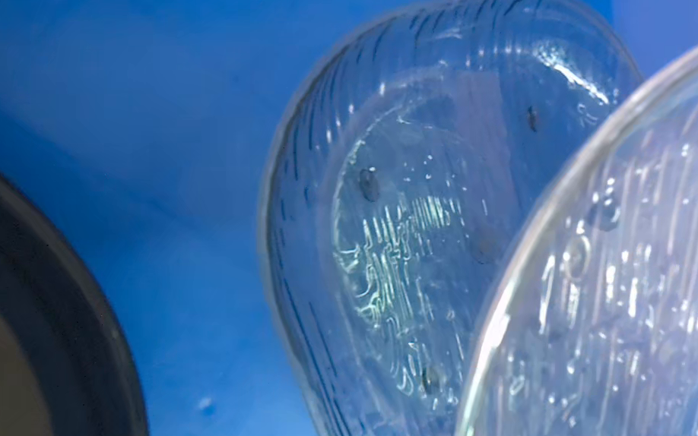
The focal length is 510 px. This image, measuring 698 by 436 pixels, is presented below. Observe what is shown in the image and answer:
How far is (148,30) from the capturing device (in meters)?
0.135

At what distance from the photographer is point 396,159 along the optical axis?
0.152m

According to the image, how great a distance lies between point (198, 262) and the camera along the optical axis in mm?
142

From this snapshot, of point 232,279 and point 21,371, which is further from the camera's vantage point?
point 232,279

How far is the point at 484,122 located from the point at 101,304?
11.1 cm

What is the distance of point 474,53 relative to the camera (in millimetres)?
153

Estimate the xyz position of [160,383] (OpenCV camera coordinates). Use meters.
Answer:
(-0.045, 0.039, 0.142)

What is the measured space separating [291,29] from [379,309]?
0.252ft

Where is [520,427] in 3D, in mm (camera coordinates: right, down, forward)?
(35, 40, 100)

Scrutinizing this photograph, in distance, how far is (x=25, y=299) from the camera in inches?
4.16

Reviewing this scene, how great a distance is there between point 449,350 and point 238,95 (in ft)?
0.311

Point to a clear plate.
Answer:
(686, 346)

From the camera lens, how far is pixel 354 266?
0.490ft

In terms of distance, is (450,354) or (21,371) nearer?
(21,371)

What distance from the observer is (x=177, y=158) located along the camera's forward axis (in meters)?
0.139

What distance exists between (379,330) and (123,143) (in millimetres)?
79

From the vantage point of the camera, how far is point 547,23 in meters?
0.154
